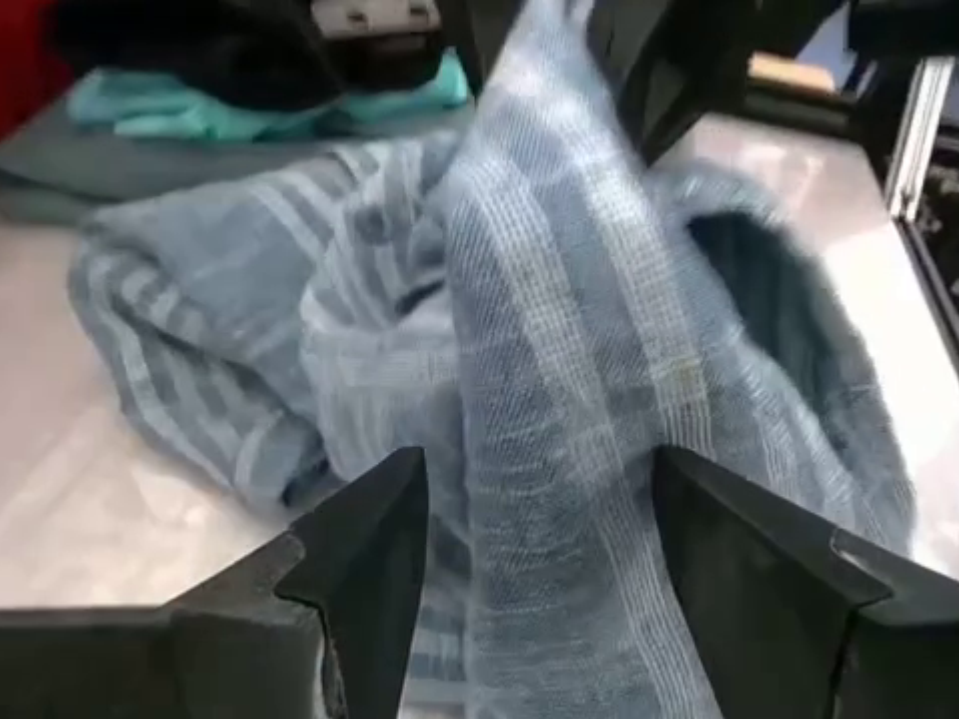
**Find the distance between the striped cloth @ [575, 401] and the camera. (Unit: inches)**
4.4 inches

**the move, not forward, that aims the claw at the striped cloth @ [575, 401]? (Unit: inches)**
right 0.2 inches; up 0.5 inches

